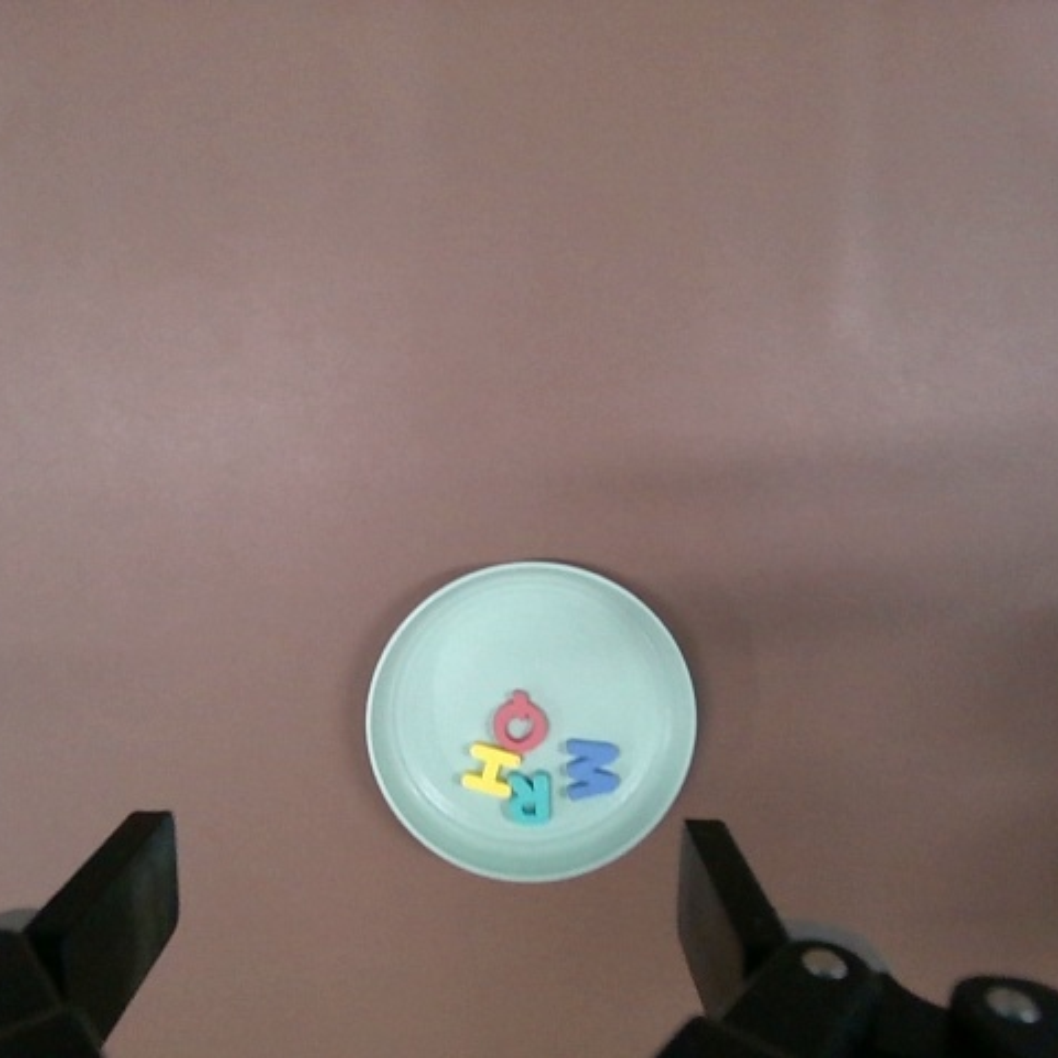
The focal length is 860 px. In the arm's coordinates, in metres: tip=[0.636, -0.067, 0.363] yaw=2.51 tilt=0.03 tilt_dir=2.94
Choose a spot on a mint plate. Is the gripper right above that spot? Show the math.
Mint plate: pixel (523, 631)
Spot straight below the gripper: (455, 596)
Error right in the picture ~ 0.042 m
Error up in the picture ~ -0.024 m
Picture right, in the arm's axes = (cos(yaw), sin(yaw)) = (cos(2.51), sin(2.51)) = (-0.807, 0.590)
Picture up, in the arm's axes = (-sin(yaw), cos(yaw)) = (-0.590, -0.807)
Move = error right * picture right + error up * picture up = 0.042 * (-0.807, 0.590) + (-0.024) * (-0.590, -0.807) = (-0.020, 0.044) m
New position = tip + move = (0.636, -0.067) + (-0.020, 0.044) = (0.616, -0.023) m
Distance to move = sqrt((-0.020)**2 + 0.044**2) = 0.048 m
Lined up (within 0.02 m)? 0.048 >= 0.02, so no
